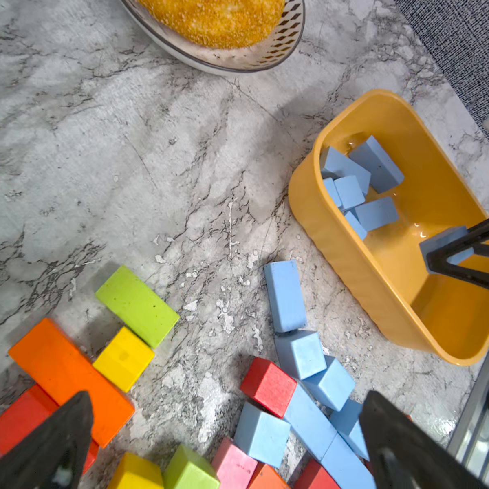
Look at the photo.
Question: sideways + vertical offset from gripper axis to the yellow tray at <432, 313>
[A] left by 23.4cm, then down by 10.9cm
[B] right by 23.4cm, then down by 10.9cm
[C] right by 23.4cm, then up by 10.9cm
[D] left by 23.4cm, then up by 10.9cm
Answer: B

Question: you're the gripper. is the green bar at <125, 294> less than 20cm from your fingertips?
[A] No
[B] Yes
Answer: B

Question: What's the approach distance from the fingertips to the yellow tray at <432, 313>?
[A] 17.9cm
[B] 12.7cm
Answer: A

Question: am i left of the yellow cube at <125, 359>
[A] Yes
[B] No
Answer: B

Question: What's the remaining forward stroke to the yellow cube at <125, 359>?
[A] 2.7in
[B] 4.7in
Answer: A

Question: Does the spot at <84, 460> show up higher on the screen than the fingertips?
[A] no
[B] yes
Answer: A

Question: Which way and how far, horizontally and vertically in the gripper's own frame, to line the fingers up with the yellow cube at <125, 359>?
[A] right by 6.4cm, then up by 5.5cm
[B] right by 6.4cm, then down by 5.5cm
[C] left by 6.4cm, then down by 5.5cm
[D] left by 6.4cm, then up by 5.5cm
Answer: C

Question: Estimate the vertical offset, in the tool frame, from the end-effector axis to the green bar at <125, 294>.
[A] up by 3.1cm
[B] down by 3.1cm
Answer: B

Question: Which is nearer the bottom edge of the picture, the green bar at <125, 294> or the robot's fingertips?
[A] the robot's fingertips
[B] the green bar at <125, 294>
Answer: A

